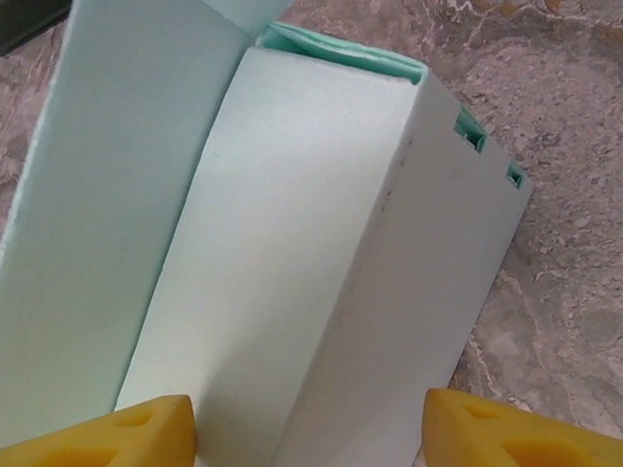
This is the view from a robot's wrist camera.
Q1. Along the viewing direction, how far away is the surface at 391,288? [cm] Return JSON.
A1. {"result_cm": 10.2}

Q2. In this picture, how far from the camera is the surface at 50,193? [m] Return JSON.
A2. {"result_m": 0.076}

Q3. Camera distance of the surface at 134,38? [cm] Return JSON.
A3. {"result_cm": 7.8}

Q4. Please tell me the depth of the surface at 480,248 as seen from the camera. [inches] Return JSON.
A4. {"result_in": 5.6}

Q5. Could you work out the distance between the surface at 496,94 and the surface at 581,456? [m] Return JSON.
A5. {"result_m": 0.137}

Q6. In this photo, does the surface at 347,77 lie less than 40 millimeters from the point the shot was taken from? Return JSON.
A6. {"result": false}

